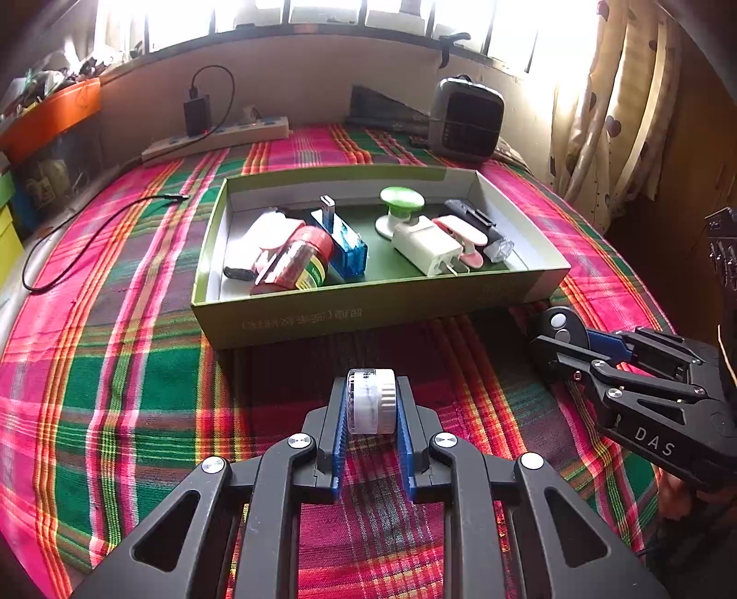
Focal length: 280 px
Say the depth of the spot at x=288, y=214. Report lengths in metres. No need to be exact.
0.22 m.

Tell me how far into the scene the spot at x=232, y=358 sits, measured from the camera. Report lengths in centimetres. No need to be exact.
14 cm.

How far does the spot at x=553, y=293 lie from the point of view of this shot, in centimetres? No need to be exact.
20 cm.

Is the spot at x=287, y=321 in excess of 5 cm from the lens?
Yes.

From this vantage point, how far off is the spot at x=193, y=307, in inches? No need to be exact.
4 in.

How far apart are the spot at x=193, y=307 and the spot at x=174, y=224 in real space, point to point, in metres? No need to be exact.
0.16 m.

